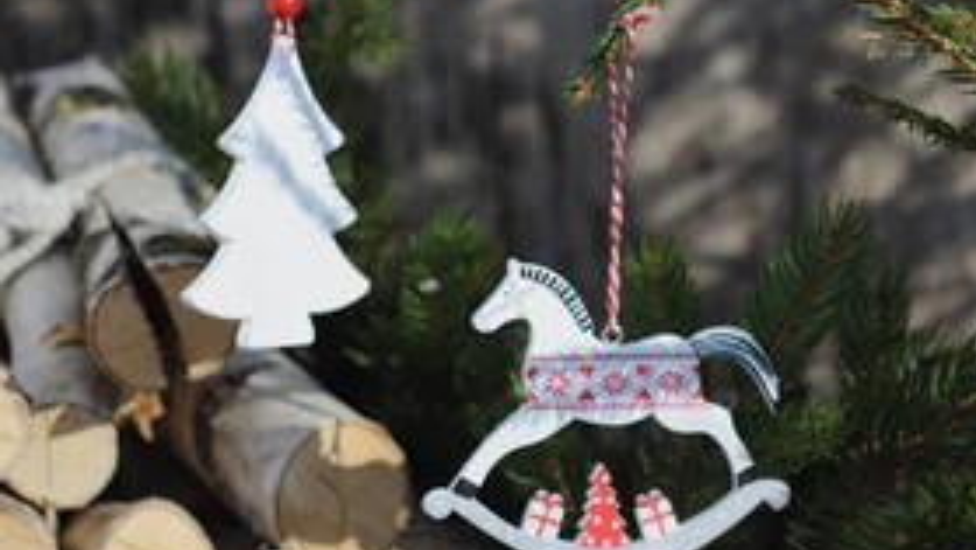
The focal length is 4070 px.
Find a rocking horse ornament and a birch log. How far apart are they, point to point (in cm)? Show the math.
Rocking horse ornament: pixel (606, 401), depth: about 129.0 cm
Birch log: pixel (131, 229), depth: about 142.6 cm
Difference in the image plane: about 17.9 cm
Depth difference = 142.6 - 129.0 = 13.6 cm
Distance = sqrt(difference in the image plane^2 + depth difference^2) = sqrt(17.9^2 + 13.6^2) = 22.5 cm
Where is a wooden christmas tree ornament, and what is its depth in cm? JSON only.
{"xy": [278, 187], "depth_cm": 131.2}
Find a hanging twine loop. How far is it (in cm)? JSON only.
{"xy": [620, 159], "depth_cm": 127.1}
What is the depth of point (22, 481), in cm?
135.0
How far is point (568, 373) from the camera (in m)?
1.291
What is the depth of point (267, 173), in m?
1.311
